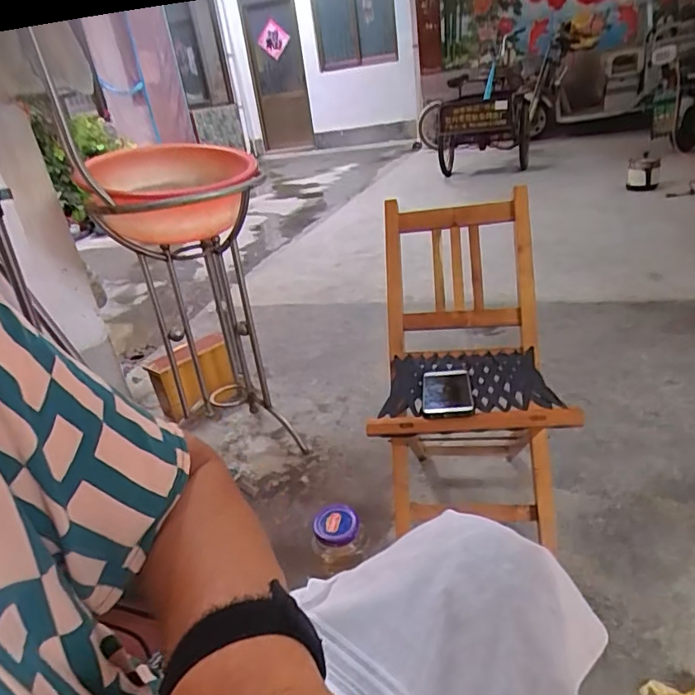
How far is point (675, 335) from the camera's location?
1.562m

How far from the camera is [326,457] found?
1.251m

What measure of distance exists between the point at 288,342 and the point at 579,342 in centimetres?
94.3

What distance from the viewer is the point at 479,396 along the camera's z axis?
850 millimetres

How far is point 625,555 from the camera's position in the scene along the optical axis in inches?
35.66

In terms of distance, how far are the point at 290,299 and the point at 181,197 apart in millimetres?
1232

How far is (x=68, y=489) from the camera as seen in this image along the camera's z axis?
0.241 m

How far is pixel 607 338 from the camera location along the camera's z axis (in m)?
1.587

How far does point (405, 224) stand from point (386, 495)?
1.849 ft

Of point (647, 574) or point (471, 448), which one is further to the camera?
point (471, 448)

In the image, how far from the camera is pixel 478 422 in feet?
2.583

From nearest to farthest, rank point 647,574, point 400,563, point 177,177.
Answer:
1. point 400,563
2. point 647,574
3. point 177,177

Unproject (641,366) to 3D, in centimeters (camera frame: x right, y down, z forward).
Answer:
(79.7, 5.0, 142.4)

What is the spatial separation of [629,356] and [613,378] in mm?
178

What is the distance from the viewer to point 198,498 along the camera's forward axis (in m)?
0.298

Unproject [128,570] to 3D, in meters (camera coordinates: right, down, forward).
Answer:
(-0.120, 0.122, 0.287)

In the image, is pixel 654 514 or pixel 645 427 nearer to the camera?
pixel 654 514

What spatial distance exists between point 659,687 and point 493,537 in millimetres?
523

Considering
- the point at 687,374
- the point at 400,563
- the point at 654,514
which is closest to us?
the point at 400,563

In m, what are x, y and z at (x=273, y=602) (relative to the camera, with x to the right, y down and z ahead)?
(-0.032, 0.110, 0.227)

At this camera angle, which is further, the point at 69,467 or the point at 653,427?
the point at 653,427

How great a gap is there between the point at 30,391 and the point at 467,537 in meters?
0.327

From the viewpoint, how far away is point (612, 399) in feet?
4.220
